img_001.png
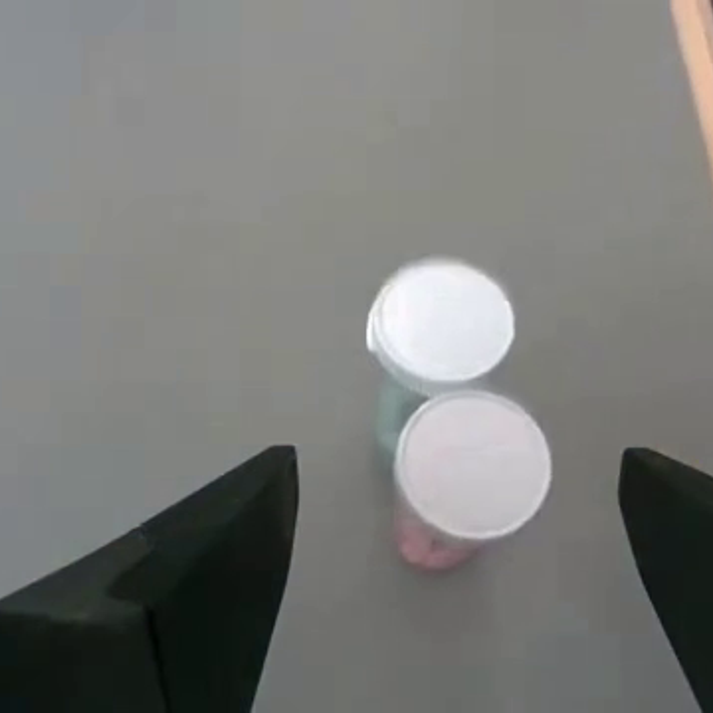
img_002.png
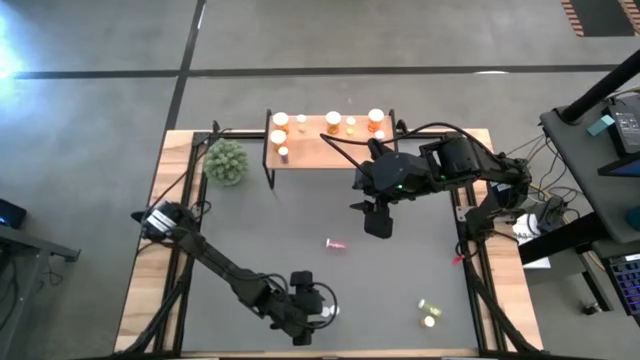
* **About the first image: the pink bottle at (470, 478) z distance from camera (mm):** 105
